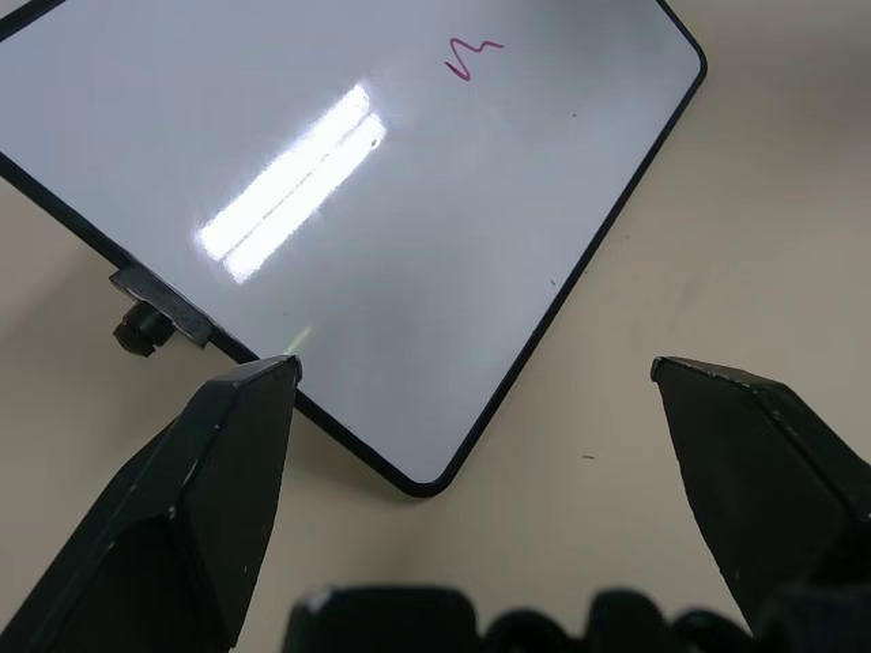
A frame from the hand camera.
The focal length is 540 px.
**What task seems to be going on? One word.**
Grasping

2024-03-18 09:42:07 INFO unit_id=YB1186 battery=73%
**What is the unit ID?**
The unit ID is YB1186.

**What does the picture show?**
A black gripper's open jaws are above a pale surface, with a glossy black-edged whiteboard bearing a small red squiggle lying at an angle.

